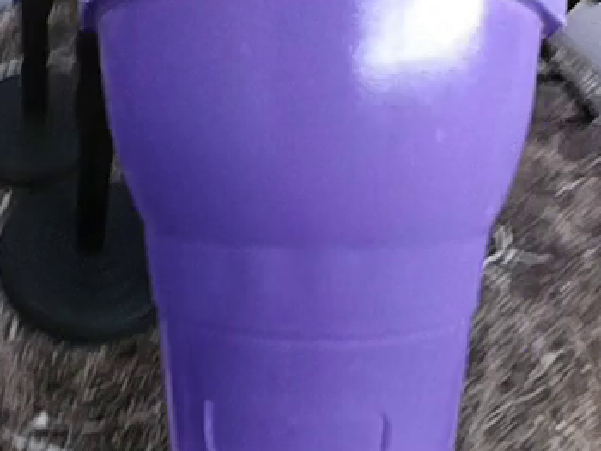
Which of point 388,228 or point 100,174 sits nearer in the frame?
point 388,228

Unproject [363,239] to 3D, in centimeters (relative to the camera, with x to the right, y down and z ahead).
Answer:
(0.5, 0.1, 5.1)

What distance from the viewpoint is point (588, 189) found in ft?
1.773

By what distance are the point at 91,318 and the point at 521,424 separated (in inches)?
11.08

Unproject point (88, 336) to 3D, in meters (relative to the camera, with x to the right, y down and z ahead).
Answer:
(-0.115, 0.059, 0.300)

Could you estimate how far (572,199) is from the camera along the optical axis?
521 mm

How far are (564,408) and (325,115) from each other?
406 mm

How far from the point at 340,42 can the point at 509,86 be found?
0.018 meters

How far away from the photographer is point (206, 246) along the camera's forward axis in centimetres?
5.4

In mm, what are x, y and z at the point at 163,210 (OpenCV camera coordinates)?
(-13, -2, 56)

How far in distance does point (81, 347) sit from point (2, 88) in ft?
0.645

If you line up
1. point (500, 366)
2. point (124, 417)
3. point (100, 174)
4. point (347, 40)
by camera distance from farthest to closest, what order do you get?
point (500, 366) → point (124, 417) → point (100, 174) → point (347, 40)

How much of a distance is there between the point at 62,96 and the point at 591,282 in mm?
444

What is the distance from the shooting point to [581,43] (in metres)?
0.795

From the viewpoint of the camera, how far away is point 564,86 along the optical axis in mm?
629

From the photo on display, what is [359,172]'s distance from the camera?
0.049 meters

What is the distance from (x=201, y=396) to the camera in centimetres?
5.7

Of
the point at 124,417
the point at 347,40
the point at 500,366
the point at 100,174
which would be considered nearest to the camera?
the point at 347,40

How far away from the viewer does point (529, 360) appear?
0.395 metres

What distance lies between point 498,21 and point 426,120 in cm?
1.3

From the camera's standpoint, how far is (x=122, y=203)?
0.347 meters

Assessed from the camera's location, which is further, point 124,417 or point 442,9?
point 124,417
